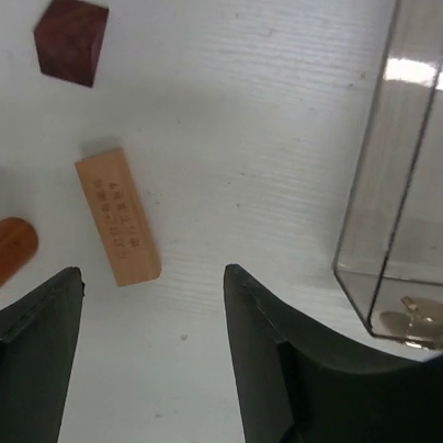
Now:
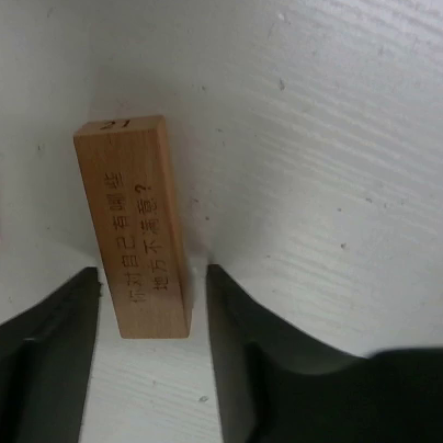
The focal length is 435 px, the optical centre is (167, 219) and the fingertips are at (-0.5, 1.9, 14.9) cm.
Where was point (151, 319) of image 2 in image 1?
[134, 269]
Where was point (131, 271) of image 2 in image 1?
[116, 237]
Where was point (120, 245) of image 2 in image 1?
[107, 222]
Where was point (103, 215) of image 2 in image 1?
[95, 204]
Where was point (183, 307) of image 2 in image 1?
[151, 256]
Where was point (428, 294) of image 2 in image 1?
[296, 227]
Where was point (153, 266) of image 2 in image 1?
[128, 231]
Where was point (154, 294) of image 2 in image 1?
[132, 251]
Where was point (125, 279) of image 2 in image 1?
[114, 243]
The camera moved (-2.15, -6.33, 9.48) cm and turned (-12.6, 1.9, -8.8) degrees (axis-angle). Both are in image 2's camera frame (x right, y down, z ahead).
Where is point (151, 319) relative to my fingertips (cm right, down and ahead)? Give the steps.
Same point in image 1: (134, 269)
Lens distortion: small
With the camera's turn undone = (134, 269) rotated by (12.6, -1.9, 8.8) degrees = (120, 167)
Disparity in y = 167 - 319 = -152 px
Pixels from centre = 167 - 219 = -52 px
Depth = (focal length * move down - pixels from centre * move ahead) / disparity = (435 * (-6.33) - (-52) * 9.48) / (-152) = (-2753.55 - (-492.96)) / (-152) = -2260.59 / (-152) = 14.9 cm
Right of the camera = (x - centre x) * depth / focal length = (151 - 167) * 14.9 / 435 = -0.5 cm
Down from the camera = (y - centre y) * depth / focal length = (319 - 219) * 14.9 / 435 = 3.4 cm
From the fingertips = (right, down, depth) - fingertips = (-0.5, 3.4, 14.9) - (-0.5, 1.9, 14.9) = (0.0, 1.5, 0.0) cm
Between the fingers? yes
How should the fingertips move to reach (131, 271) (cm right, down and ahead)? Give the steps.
Same point in image 1: (116, 237)
Lens distortion: small
With the camera's turn undone = (116, 237) rotated by (12.6, -1.9, 8.8) degrees = (106, 131)
Disparity in y = 131 - 271 = -140 px
Pixels from centre = 131 - 219 = -88 px
Depth = (focal length * move down - pixels from centre * move ahead) / disparity = (435 * (-6.33) - (-88) * 9.48) / (-140) = (-2753.55 - (-834.24)) / (-140) = -1919.31 / (-140) = 13.7 cm
Right of the camera = (x - centre x) * depth / focal length = (131 - 167) * 13.7 / 435 = -1.1 cm
Down from the camera = (y - centre y) * depth / focal length = (271 - 219) * 13.7 / 435 = 1.6 cm
From the fingertips = (right, down, depth) - fingertips = (-1.1, 1.6, 13.7) - (-0.5, 1.9, 14.9) = (-0.6, -0.3, -1.2) cm
Between the fingers? maybe
